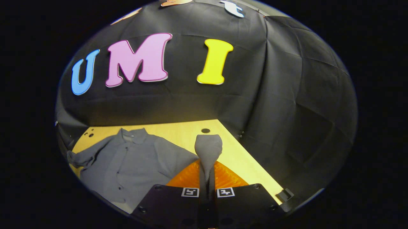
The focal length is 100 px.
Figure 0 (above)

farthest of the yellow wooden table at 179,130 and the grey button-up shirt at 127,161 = The yellow wooden table.
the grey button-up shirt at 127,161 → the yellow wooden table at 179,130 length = 0.366 meters.
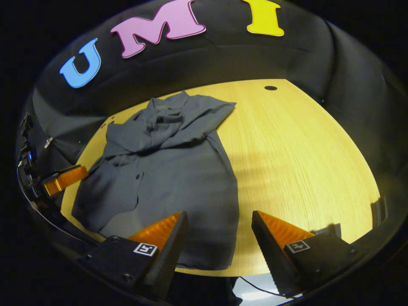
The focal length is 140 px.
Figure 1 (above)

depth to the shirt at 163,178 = 0.286 meters.
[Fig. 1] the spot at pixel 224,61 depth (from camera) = 0.466 meters.
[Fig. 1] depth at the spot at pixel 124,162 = 0.343 meters.
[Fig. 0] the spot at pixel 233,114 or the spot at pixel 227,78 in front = The spot at pixel 227,78.
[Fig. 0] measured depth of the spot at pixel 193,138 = 0.528 meters.
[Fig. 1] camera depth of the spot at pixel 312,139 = 0.248 meters.
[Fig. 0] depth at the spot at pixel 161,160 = 0.336 meters.
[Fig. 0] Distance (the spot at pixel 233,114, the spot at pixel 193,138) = 0.378 meters.
